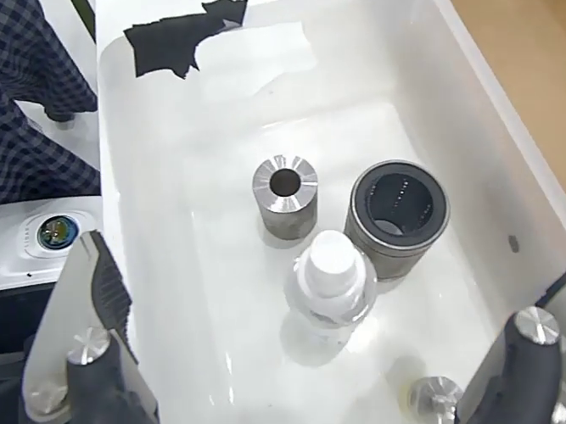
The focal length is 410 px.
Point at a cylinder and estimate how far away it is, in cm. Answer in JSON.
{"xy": [399, 211], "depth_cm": 25.2}
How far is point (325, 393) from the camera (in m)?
0.238
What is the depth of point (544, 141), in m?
0.304
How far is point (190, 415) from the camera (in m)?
0.230
